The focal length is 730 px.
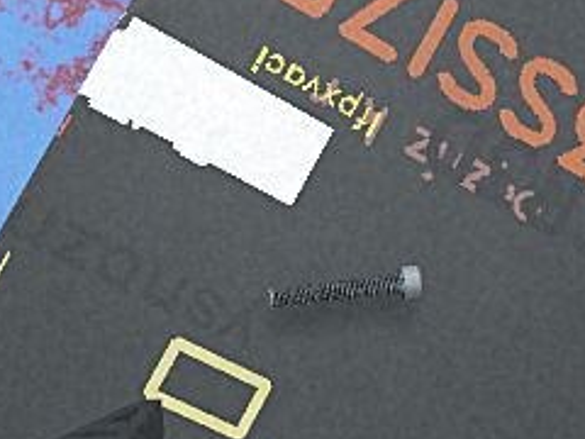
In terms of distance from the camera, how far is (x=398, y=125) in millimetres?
215

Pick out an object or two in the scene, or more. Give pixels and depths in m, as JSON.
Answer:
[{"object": "bolt", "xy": [352, 289], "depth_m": 0.213}]

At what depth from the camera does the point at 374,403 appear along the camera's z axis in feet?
0.734

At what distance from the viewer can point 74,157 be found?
21.2 cm

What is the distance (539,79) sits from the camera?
0.216 meters
